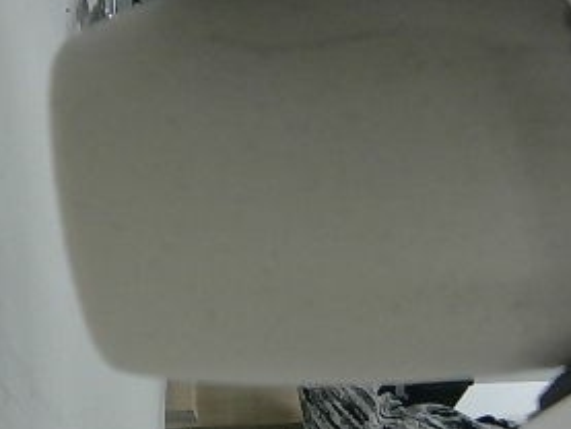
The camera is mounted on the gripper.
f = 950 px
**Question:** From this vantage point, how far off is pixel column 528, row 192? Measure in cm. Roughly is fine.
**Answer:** About 11 centimetres.

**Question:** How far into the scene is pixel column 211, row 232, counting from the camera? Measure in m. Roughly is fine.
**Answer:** Maybe 0.12 metres.

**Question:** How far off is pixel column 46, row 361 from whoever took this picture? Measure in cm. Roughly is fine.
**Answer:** Roughly 59 centimetres.

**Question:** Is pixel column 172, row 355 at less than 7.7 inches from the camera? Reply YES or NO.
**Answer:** YES

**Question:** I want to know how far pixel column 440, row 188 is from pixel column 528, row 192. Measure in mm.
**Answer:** 10 millimetres

